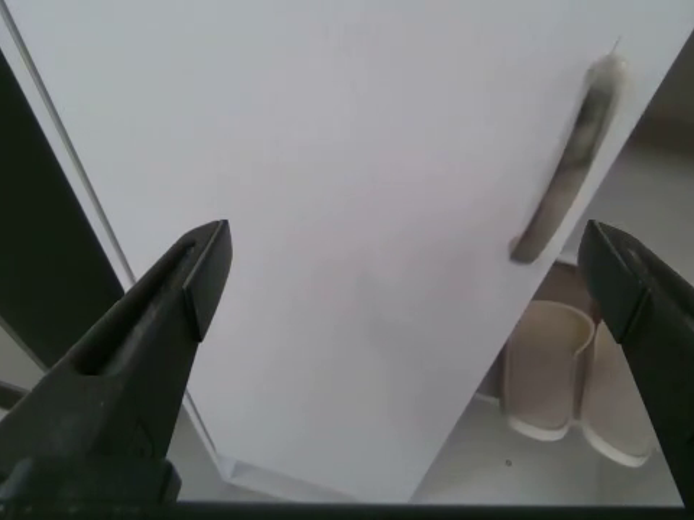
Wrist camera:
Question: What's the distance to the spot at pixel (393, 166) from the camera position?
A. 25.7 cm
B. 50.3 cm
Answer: A

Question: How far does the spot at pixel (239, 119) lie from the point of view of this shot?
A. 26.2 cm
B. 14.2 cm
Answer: A

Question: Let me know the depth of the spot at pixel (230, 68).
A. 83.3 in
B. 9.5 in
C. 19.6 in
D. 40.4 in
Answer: B

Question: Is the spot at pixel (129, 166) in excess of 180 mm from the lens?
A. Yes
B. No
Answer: A

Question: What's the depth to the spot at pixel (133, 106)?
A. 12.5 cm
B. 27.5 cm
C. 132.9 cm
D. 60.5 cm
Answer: B

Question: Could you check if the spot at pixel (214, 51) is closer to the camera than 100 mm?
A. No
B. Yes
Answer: A

